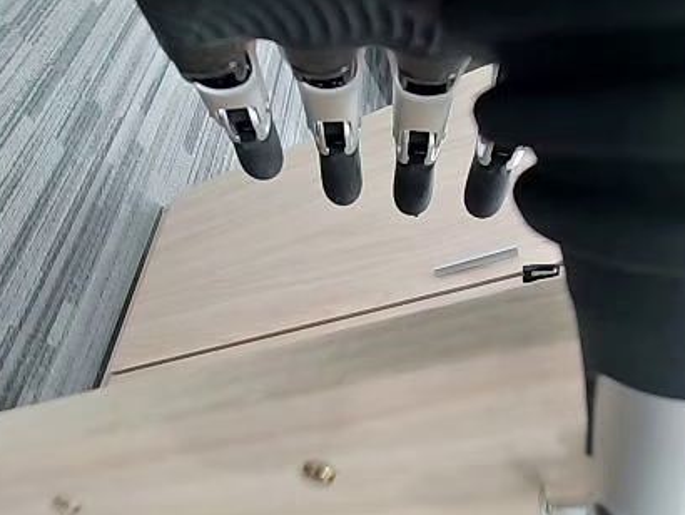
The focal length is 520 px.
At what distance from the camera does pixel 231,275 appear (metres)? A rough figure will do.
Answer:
Close to 0.84 metres.
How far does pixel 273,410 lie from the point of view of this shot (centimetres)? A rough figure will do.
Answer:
12 centimetres or so.
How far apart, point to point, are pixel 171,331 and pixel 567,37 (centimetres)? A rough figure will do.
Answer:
~84 centimetres
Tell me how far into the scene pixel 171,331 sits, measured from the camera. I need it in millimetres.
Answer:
Pixel 171,331 sits about 830 millimetres away.
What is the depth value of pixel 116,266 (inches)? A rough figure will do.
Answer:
Approximately 39 inches.
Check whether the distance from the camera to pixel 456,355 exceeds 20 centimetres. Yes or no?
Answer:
no
